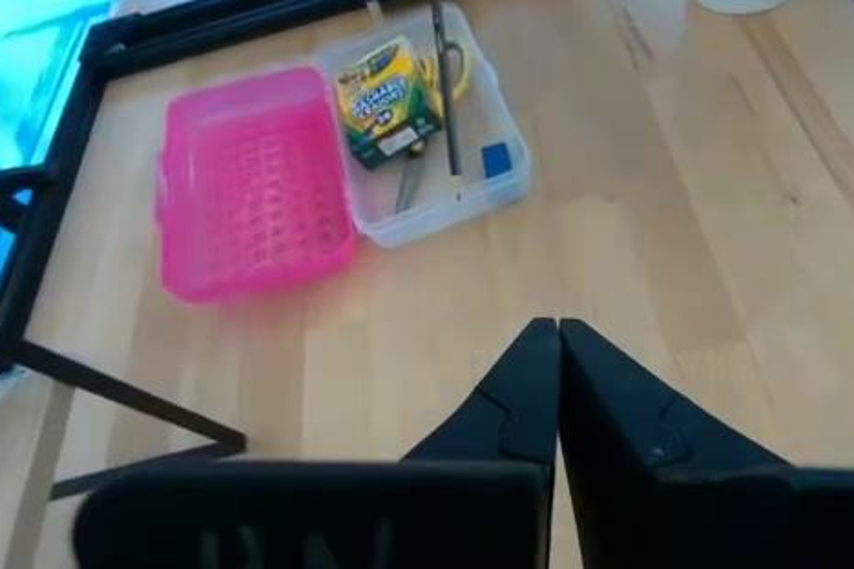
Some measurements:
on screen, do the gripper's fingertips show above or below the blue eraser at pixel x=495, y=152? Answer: below
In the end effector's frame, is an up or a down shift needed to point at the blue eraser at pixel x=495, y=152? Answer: down
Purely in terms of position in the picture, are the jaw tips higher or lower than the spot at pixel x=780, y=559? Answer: higher
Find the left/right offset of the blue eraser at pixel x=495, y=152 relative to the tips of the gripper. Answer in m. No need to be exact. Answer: 0.02 to the left
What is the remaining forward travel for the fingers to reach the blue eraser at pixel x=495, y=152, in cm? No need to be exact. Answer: 36
